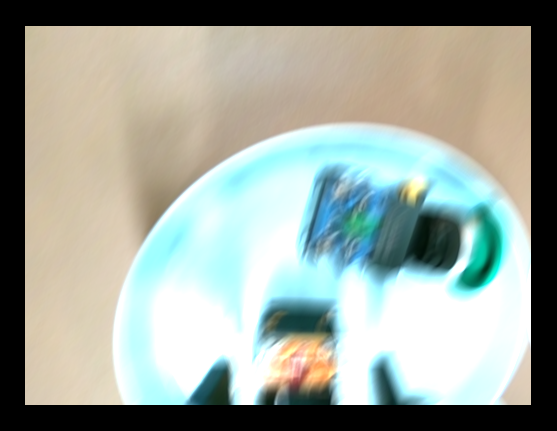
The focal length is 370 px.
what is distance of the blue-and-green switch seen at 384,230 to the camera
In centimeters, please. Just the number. 13.5
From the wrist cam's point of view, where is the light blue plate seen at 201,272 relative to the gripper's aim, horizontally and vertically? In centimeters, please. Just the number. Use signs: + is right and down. (-4.4, -4.7)
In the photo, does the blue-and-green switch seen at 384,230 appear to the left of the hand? No.
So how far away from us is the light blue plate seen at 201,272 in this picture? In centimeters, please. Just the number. 16.0
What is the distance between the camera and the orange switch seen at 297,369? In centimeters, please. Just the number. 15.2
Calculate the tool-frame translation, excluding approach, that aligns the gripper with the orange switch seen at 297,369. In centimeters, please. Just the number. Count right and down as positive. (-0.2, -0.8)
